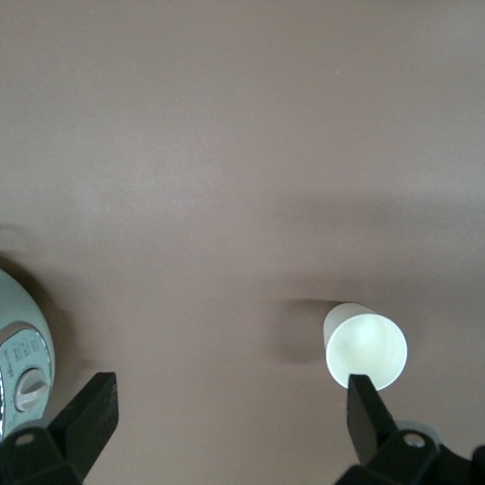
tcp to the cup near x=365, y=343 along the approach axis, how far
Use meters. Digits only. 0.255
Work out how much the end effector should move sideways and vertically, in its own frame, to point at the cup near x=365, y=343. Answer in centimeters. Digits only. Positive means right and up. 12.7, -6.5
